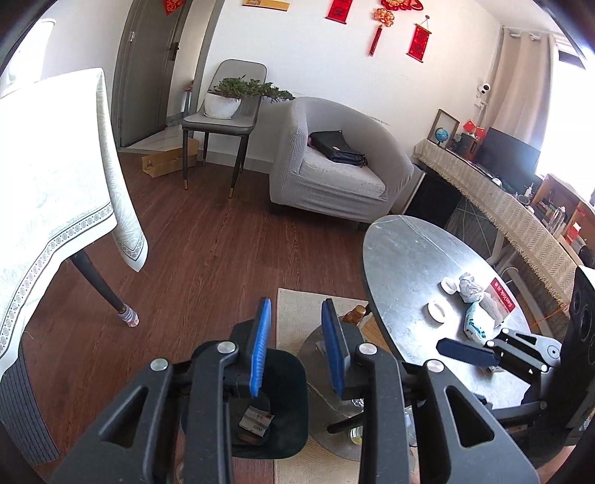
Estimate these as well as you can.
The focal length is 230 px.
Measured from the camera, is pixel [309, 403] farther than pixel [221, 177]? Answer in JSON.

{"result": false}

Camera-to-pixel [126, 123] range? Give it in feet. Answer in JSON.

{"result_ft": 4.7}

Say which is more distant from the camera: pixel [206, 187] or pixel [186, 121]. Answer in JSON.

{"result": "pixel [206, 187]"}

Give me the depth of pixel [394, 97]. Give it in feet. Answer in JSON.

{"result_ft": 4.2}

